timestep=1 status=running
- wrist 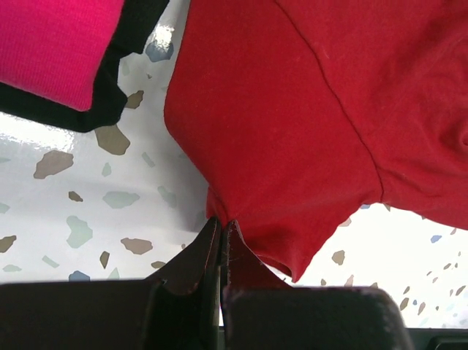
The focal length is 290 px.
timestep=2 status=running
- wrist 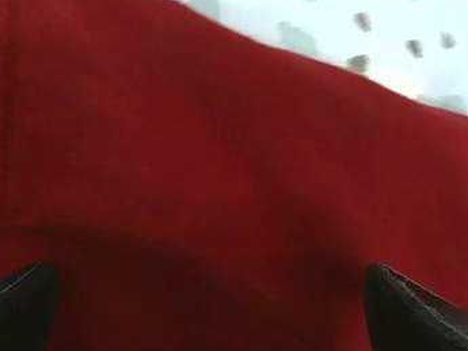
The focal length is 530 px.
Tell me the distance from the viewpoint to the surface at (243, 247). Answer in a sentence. The camera is 15.1 centimetres from the surface at (243, 247).
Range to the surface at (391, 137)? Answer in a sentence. That's 15.6 centimetres.
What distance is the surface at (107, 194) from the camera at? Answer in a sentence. It's roughly 14.1 centimetres from the lens.
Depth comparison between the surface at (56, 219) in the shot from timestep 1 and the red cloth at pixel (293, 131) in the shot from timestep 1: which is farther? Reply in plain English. Farther: the red cloth at pixel (293, 131) in the shot from timestep 1
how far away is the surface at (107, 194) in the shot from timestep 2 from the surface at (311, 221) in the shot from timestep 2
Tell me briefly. roughly 5.8 centimetres
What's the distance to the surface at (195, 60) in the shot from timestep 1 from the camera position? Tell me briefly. 16.7 centimetres.
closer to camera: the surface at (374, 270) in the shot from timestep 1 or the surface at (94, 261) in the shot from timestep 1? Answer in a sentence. It looks like the surface at (94, 261) in the shot from timestep 1 is nearer.
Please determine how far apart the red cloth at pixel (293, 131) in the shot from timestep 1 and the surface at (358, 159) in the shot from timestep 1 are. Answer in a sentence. That's roughly 7.1 centimetres.
